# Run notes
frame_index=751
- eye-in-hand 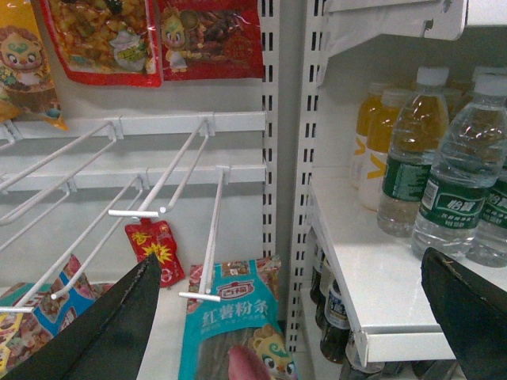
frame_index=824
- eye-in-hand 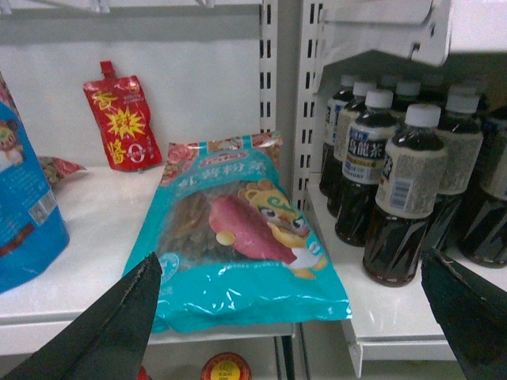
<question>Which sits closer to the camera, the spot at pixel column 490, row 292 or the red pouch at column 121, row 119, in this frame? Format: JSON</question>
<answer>{"value": "spot at pixel column 490, row 292"}</answer>
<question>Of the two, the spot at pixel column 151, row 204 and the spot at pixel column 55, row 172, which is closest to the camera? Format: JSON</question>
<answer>{"value": "spot at pixel column 151, row 204"}</answer>
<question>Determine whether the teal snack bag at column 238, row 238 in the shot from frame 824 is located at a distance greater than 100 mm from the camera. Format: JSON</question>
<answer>{"value": true}</answer>
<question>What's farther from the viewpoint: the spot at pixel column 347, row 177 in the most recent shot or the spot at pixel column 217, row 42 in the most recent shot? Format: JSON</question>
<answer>{"value": "spot at pixel column 217, row 42 in the most recent shot"}</answer>
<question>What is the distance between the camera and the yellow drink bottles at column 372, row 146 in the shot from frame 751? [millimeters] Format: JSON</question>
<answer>{"value_mm": 461}</answer>
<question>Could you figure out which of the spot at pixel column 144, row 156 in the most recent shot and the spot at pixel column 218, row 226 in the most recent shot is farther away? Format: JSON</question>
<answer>{"value": "spot at pixel column 144, row 156 in the most recent shot"}</answer>
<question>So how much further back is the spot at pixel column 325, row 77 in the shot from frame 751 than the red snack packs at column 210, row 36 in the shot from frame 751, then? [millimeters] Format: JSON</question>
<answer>{"value_mm": 92}</answer>
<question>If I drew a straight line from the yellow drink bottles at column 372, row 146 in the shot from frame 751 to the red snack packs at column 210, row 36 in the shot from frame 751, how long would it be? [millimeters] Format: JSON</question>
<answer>{"value_mm": 273}</answer>
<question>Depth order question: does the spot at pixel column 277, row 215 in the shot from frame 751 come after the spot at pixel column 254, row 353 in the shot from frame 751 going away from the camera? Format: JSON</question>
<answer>{"value": true}</answer>
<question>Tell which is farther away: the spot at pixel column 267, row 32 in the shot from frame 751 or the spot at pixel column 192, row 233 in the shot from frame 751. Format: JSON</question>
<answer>{"value": "spot at pixel column 192, row 233 in the shot from frame 751"}</answer>
